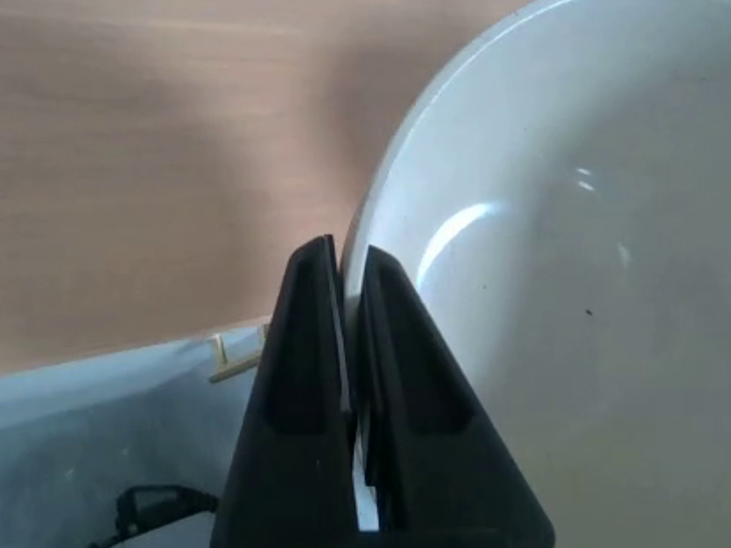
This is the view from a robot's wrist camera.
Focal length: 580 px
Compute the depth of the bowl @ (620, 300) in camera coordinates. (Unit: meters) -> 0.167 meters from the camera.
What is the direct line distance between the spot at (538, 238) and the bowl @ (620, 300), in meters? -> Just about 0.028 meters.
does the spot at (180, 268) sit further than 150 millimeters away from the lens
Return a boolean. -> true
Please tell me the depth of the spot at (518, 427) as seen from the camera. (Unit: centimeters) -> Estimated at 16.4 centimeters.
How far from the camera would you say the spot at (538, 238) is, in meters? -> Approximately 0.168 meters.
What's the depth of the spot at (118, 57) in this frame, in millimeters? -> 227 millimeters.
